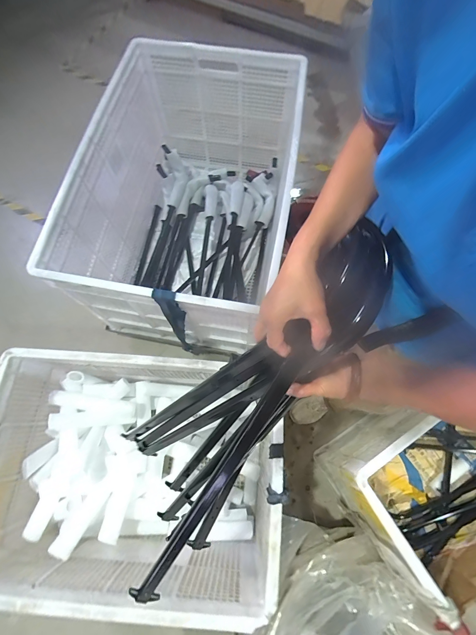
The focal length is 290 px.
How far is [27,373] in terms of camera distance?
0.919 m

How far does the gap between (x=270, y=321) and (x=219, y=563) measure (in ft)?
2.894

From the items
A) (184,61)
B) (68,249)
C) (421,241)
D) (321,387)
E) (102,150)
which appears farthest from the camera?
(184,61)

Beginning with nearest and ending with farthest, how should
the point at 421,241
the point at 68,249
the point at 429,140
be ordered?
1. the point at 429,140
2. the point at 421,241
3. the point at 68,249

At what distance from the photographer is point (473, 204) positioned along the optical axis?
0.753ft

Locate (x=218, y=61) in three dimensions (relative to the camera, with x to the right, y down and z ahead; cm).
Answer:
(-7.8, -104.8, 119.0)

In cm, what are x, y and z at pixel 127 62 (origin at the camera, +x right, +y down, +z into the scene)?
(-46.0, -105.9, 121.1)

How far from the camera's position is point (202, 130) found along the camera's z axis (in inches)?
59.74

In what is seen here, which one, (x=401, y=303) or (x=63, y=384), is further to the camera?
(x=63, y=384)

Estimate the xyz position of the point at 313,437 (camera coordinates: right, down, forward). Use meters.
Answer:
(0.319, 0.510, 1.240)

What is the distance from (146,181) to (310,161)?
3.418ft

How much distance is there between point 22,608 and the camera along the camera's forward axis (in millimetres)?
656

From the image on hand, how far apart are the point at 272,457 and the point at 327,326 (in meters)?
0.521

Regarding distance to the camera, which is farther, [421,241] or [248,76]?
[248,76]

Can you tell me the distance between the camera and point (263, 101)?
4.336 ft

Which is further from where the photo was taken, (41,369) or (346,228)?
(41,369)

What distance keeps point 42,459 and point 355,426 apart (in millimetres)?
1175

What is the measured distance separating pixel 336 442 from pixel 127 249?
1256 millimetres

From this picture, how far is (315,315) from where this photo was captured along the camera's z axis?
1.154 ft

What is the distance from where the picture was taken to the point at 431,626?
0.688m

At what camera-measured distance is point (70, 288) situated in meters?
0.863

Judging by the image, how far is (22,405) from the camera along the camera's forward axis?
3.021 ft

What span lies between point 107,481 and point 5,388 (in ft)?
1.417
